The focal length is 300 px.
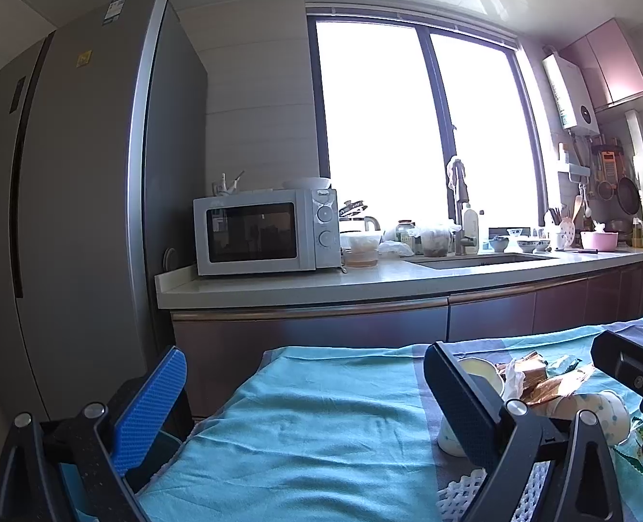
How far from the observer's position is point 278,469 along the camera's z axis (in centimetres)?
22.0

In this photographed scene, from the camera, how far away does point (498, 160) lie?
1459 millimetres

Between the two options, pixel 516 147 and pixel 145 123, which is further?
pixel 516 147

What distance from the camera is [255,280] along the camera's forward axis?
850mm

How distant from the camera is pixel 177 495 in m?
0.168

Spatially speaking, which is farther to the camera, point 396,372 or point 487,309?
point 487,309

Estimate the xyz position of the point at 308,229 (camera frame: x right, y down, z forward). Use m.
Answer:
(-0.037, -0.093, 0.876)

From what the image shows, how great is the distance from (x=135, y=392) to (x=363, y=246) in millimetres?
976

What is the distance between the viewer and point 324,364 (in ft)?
1.493

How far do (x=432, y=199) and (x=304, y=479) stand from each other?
4.726 ft

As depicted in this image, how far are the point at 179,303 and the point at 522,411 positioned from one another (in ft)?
2.452

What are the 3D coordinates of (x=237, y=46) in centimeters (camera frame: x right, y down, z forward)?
(-40.0, -107.5, 115.4)

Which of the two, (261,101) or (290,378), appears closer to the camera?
(290,378)

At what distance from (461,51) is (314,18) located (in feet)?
3.071

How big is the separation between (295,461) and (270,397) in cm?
12.4

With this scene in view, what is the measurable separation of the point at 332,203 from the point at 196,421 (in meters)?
0.774

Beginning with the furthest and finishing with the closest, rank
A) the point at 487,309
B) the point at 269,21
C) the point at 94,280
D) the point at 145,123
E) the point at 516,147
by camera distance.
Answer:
1. the point at 516,147
2. the point at 269,21
3. the point at 487,309
4. the point at 145,123
5. the point at 94,280

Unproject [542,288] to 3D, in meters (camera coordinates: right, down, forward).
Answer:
(0.710, 0.086, 0.753)

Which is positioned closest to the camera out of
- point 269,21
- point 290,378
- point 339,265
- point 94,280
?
point 290,378

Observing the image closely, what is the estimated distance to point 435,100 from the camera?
1388 millimetres

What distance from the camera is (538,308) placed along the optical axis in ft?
2.480

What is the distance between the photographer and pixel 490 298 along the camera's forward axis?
28.99 inches

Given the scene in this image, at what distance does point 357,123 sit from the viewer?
1.373m
